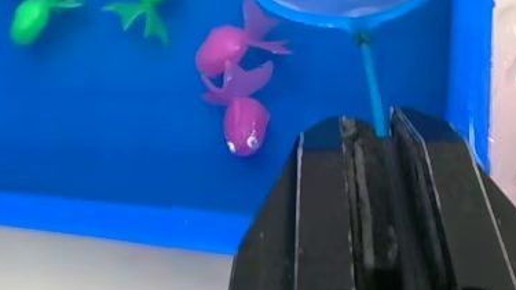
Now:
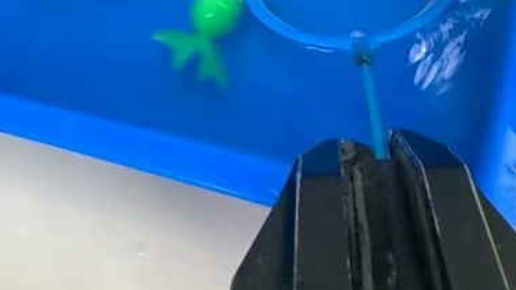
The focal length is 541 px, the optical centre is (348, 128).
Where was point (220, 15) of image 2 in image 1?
moved
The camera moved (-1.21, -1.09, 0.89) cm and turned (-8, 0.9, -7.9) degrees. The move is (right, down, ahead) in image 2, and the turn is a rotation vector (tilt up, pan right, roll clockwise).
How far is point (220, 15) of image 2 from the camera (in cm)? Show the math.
Same point in image 1: it moved, so can't triangulate
Estimated depth ≈ 19.0 cm
